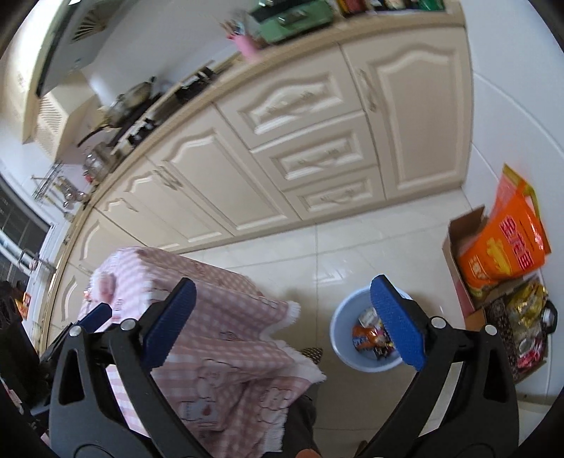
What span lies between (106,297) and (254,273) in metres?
0.841

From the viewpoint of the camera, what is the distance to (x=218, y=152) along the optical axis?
28.92 inches

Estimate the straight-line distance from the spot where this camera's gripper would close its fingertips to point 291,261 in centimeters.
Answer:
93.5

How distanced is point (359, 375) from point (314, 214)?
0.724 metres

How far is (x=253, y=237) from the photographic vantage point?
1214 mm

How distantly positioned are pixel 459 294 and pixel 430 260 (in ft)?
0.677

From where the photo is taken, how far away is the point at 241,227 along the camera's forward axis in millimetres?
1133

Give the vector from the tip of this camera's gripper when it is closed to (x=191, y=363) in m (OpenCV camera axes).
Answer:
(-0.116, 0.147, 0.081)

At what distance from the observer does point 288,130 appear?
2.134ft

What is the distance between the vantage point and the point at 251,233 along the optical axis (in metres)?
1.180

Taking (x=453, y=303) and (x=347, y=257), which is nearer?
(x=453, y=303)

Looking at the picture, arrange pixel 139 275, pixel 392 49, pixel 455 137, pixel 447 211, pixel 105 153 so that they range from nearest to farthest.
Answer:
pixel 139 275, pixel 392 49, pixel 455 137, pixel 447 211, pixel 105 153

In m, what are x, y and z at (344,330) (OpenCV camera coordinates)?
(0.190, 0.356, 0.596)

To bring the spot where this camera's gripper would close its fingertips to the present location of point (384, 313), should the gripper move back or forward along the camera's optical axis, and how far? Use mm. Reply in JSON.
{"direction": "back", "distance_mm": 35}

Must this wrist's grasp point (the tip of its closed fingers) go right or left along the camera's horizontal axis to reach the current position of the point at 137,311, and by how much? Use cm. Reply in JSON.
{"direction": "left", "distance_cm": 21.7}

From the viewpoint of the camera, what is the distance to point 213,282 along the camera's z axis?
0.562 meters

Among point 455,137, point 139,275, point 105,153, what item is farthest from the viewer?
point 105,153

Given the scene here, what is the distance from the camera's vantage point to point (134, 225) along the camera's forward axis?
47.09 inches

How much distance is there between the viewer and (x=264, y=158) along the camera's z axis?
750 millimetres

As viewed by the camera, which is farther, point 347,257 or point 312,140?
point 347,257

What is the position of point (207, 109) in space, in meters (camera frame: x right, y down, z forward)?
(-0.236, -0.338, 0.590)

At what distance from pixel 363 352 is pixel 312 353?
29.0 centimetres

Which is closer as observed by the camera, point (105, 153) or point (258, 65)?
point (258, 65)

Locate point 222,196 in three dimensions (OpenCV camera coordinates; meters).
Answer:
(-0.268, -0.092, 0.931)

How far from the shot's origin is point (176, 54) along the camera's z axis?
83.9cm

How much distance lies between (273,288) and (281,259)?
0.506 ft

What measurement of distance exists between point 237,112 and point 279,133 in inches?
5.91
